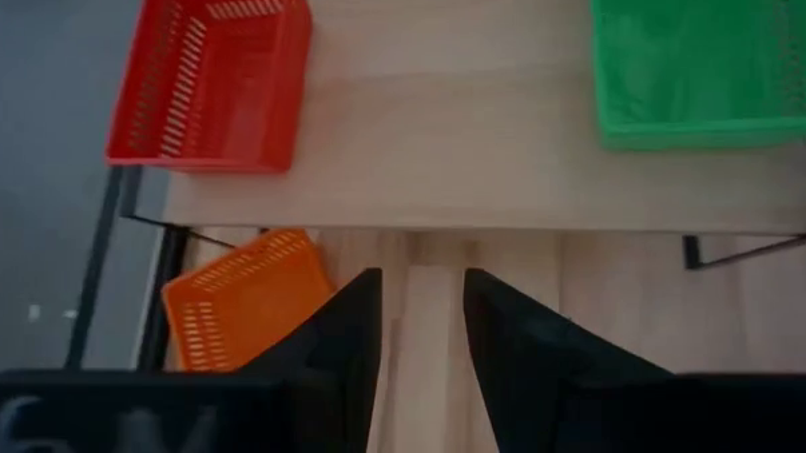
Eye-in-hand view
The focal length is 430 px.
If this photo were mirrored left to right, would the red basket near x=214, y=84 end up on the left half?
Answer: No.
To keep a napkin apart from the green basket near x=703, y=38, which side of the photo, left or right, should it be placed on?
Answer: Left.
